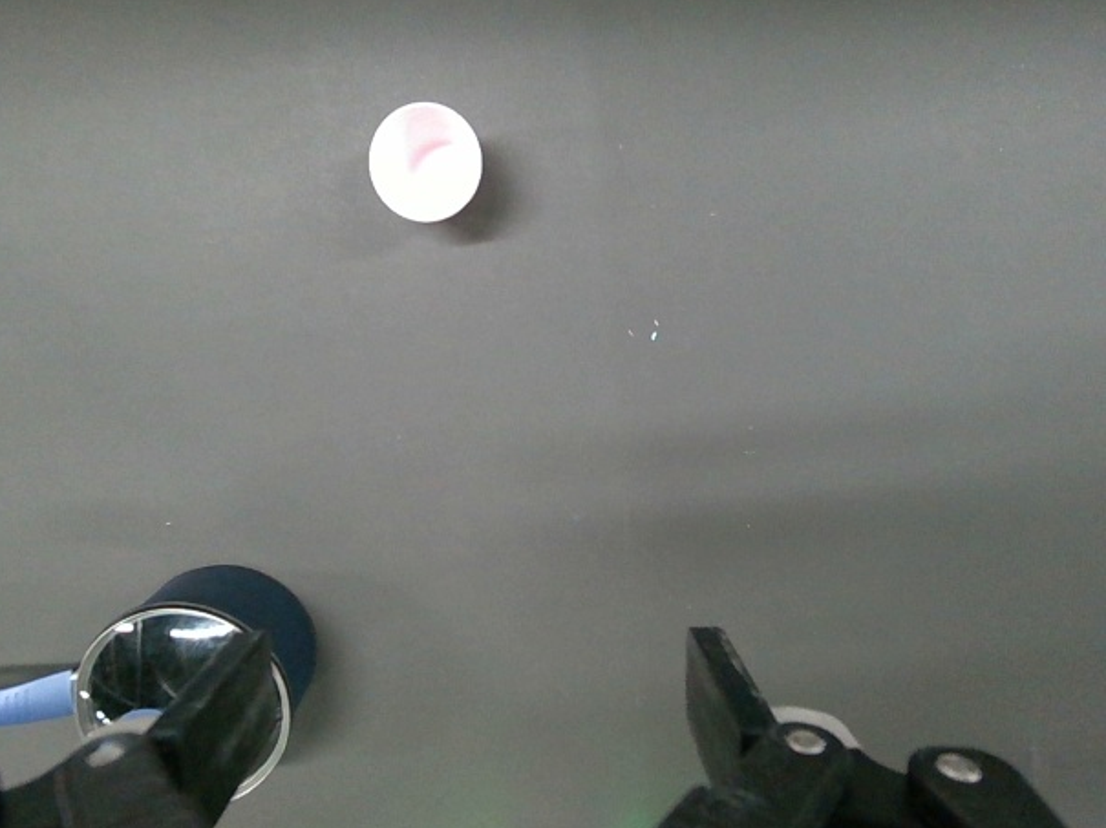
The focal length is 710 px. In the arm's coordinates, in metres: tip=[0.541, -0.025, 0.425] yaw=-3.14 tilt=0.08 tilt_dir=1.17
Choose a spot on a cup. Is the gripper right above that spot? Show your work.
Cup: pixel (423, 159)
Spot straight below the gripper: (531, 397)
Gap right in the image ≈ -0.073 m
Gap up in the image ≈ 0.180 m
Image right, in the arm's axes = (cos(yaw), sin(yaw)) = (cos(-3.14), sin(-3.14)) = (-1.000, -0.002)
Image up, in the arm's axes = (-sin(yaw), cos(yaw)) = (0.002, -1.000)
Move = gap right × image right + gap up × image up = -0.073 × (-1.000, -0.002) + 0.180 × (0.002, -1.000) = (0.073, -0.180) m
New position = tip + move = (0.541, -0.025) + (0.073, -0.180) = (0.614, -0.205) m
Distance to move = √(0.073² + (-0.180)²) = 0.194 m
Lined up (within 0.02 m)? 0.194 ≥ 0.02, so no
